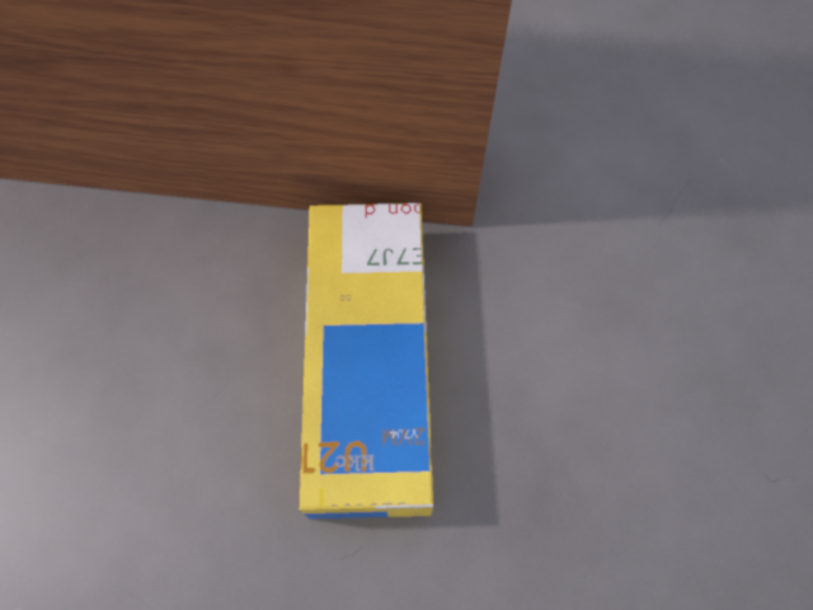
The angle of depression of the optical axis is 66 degrees.
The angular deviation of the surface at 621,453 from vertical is 90 degrees.
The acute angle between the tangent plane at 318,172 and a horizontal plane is 90 degrees.
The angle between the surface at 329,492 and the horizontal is 0 degrees.
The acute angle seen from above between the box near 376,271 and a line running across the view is 88 degrees.
